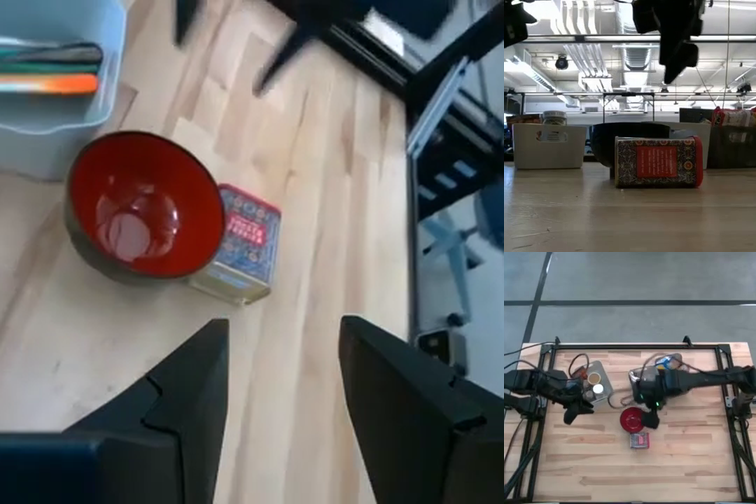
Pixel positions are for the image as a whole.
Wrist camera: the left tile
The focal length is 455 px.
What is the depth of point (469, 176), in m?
0.801
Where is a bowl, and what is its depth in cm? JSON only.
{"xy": [143, 210], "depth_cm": 34.5}
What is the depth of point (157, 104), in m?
0.436
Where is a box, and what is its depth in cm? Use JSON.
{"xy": [243, 241], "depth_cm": 36.9}
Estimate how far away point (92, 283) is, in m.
0.335
